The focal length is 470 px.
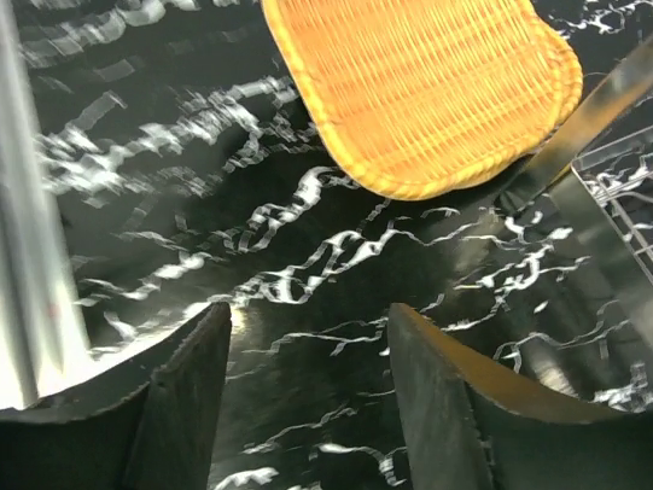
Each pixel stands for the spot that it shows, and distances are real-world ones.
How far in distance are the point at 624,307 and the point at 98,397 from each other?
0.954 ft

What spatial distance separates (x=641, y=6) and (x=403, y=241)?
350 mm

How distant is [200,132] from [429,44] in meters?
0.190

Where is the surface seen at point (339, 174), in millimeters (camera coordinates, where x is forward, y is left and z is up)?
(355, -10, 53)

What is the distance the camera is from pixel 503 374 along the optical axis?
0.090 m

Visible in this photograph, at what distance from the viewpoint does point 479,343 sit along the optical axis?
0.313 meters

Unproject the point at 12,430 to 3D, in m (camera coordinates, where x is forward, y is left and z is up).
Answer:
(0.043, 0.030, -0.018)

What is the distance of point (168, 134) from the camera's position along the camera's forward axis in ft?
1.168

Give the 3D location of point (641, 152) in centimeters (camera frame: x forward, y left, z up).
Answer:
(38.6, -25.4, 7.4)

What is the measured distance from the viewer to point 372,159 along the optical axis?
0.314 m

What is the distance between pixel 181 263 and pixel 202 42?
0.648 feet

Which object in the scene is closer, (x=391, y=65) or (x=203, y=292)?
(x=203, y=292)

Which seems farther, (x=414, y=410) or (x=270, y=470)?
(x=270, y=470)

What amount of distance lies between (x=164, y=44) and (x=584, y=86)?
357 mm

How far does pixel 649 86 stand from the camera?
9.04 inches

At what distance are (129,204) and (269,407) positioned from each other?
17.1 cm

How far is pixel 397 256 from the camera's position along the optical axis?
0.333 meters

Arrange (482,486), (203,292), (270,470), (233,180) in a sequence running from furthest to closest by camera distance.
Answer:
(233,180) → (203,292) → (270,470) → (482,486)

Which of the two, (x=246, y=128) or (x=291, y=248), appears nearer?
(x=291, y=248)

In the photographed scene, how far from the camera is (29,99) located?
358mm

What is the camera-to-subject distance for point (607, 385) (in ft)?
1.013

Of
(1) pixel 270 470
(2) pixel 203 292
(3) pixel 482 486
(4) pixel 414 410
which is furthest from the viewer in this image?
(2) pixel 203 292

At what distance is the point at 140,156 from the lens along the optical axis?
347mm
